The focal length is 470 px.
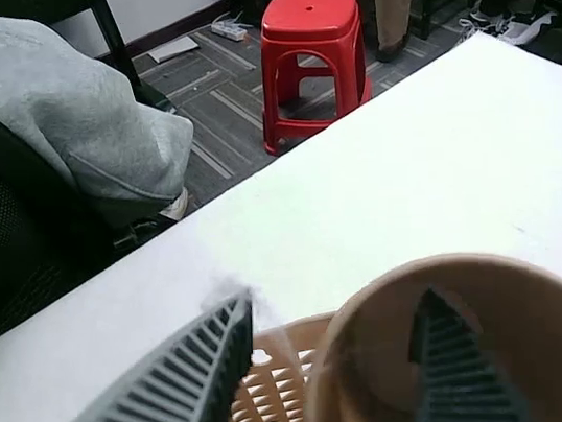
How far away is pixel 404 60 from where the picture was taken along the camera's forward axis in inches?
70.19

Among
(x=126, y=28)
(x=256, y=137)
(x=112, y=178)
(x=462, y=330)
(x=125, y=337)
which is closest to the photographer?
(x=462, y=330)

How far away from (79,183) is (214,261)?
0.174m

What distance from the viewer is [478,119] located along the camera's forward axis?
51.3 centimetres

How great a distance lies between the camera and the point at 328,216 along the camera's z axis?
45.9 cm

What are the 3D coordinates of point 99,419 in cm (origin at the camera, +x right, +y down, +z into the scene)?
(-3.3, 3.8, 8.6)

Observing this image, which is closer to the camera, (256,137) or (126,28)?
(256,137)

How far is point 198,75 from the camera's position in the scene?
1944 mm

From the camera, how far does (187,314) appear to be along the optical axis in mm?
415

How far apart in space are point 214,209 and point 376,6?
1422mm

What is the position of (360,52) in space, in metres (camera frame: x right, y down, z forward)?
(0.240, -0.475, 1.428)

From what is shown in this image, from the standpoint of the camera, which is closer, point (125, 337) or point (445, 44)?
point (125, 337)

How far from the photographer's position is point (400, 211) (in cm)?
45.0

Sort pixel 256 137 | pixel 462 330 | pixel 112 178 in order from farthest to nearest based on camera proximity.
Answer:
pixel 256 137
pixel 112 178
pixel 462 330

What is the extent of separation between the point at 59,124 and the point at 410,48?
1649mm

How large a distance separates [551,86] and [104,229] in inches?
21.30

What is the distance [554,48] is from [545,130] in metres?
1.452

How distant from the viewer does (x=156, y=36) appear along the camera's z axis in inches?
82.83

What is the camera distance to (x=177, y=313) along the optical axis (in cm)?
41.7

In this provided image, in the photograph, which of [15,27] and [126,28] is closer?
[15,27]

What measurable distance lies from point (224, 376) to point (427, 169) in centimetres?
41.8

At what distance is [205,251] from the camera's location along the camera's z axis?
0.458 metres

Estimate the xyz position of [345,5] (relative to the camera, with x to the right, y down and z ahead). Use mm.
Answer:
(173, -552, 1283)
